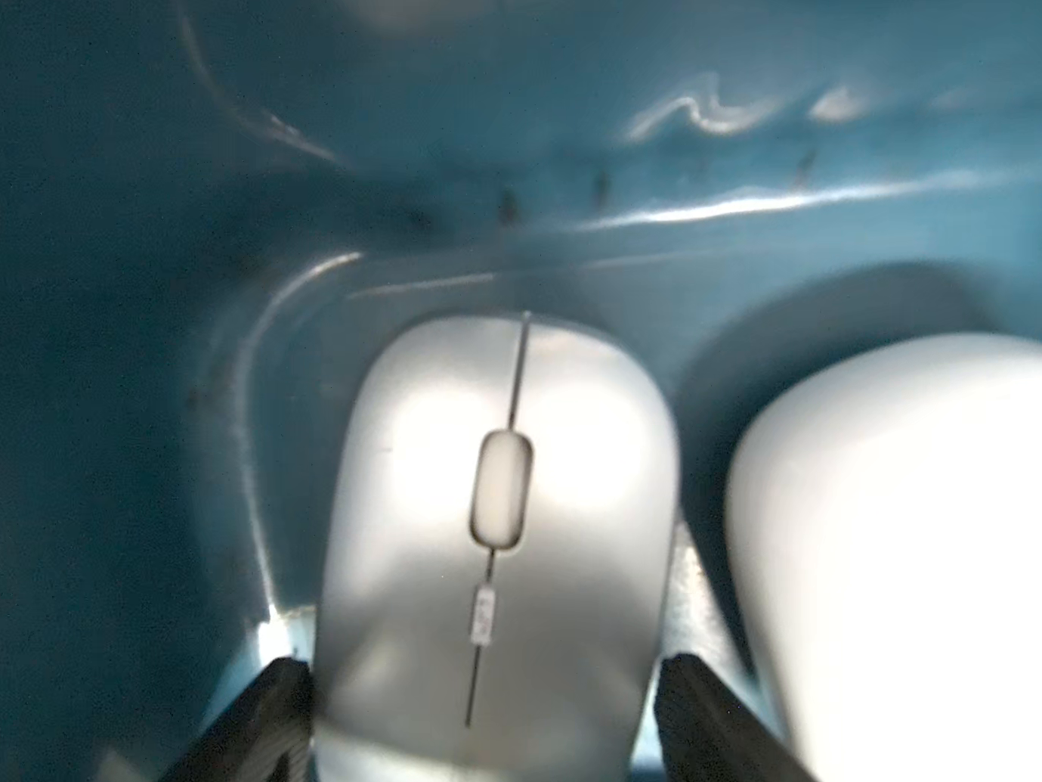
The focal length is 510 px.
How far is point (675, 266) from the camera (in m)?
0.09
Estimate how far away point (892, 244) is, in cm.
8.1
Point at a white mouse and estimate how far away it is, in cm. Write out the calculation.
Location: (496, 571)
Endpoints: (325, 565), (662, 608)
Apparent size = sqrt((662 - 325)**2 + (608 - 565)**2) = 340 px
Physical size ~ 5.4 cm
Distance = focal length * physical size / apparent size = 510 * 5.4 / 340 = 8.1 cm
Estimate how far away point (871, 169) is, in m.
0.08
